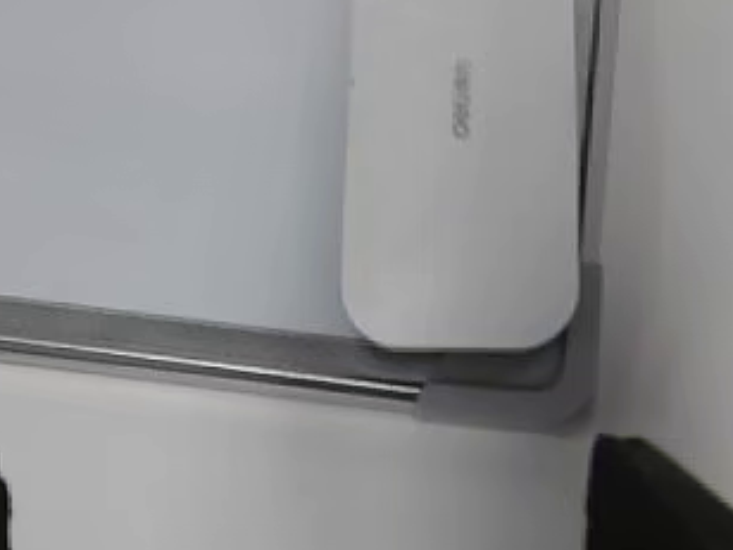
Do you have the eraser in sight? Return a boolean. True
what is distance between the spot at pixel column 105, row 177 and the spot at pixel column 172, row 325
Measure in centimeters. 5.0 cm.
Is the gap between the camera and the spot at pixel column 55, row 277 smaller than 10 cm? Return a boolean. False
